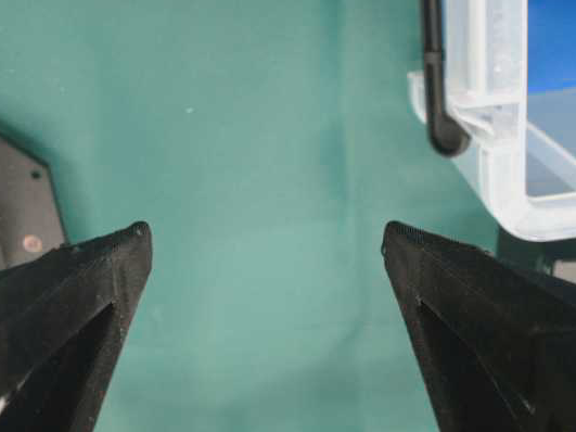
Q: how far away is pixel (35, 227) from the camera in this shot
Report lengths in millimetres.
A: 420 mm.
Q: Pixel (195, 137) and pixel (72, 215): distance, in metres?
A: 0.094 m.
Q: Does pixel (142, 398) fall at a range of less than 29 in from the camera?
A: Yes.
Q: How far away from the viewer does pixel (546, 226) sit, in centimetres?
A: 27.5 cm.
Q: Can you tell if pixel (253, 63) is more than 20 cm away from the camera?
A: Yes.
